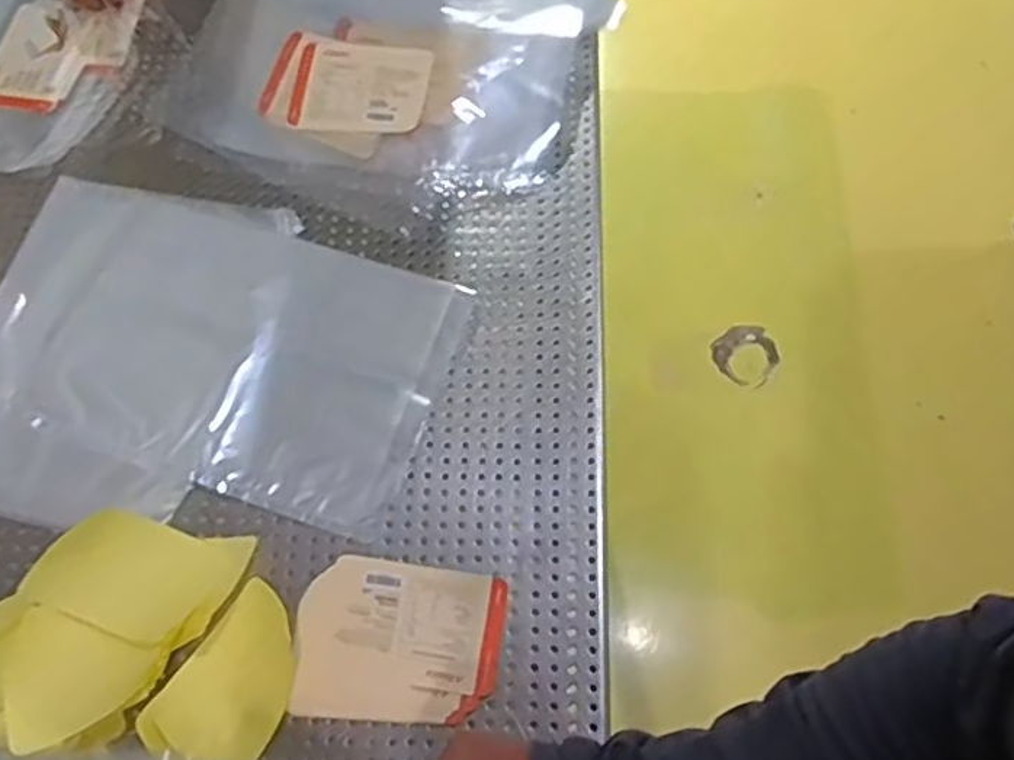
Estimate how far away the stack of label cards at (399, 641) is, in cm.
62.4
